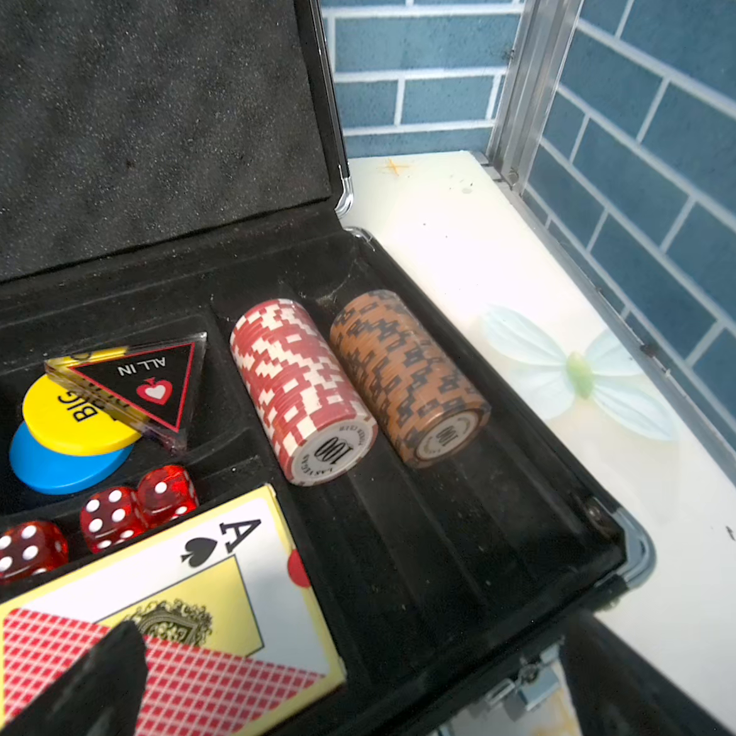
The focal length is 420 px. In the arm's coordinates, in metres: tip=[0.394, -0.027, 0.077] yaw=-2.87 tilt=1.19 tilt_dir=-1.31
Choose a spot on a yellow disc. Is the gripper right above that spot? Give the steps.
Yellow disc: at (70, 426)
Where the gripper would land: (337, 660)
Gap right in the picture ≈ -0.113 m
Gap up in the picture ≈ 0.080 m
Picture right, in the arm's axes = (cos(yaw), sin(yaw)) = (cos(-2.87), sin(-2.87)) = (-0.963, -0.268)
Picture up, in the arm's axes = (-sin(yaw), cos(yaw)) = (0.268, -0.963)
Move = gap right · picture right + gap up · picture up = -0.113 · (-0.963, -0.268) + 0.080 · (0.268, -0.963) = (0.130, -0.047) m
Target = tip + move = (0.394, -0.027) + (0.130, -0.047) = (0.524, -0.074) m
Distance to move = √(0.130² + (-0.047)²) = 0.138 m
Lined up (within 0.02 m)? 0.138 ≥ 0.02, so no
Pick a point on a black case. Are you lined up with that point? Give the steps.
Black case: at (457, 554)
Where the gripper would land: (337, 660)
Gap right in the picture ≈ 0.045 m
Gap up in the picture ≈ 0.036 m
Picture right, in the arm's axes = (cos(yaw), sin(yaw)) = (cos(-2.87), sin(-2.87)) = (-0.963, -0.268)
Picture up, in the arm's axes = (-sin(yaw), cos(yaw)) = (0.268, -0.963)
Move = gap right · picture right + gap up · picture up = 0.045 · (-0.963, -0.268) + 0.036 · (0.268, -0.963) = (-0.034, -0.047) m
Target = tip + move = (0.394, -0.027) + (-0.034, -0.047) = (0.360, -0.074) m
Distance to move = √((-0.034)² + (-0.047)²) = 0.058 m
Lined up (within 0.02 m)? 0.058 ≥ 0.02, so no
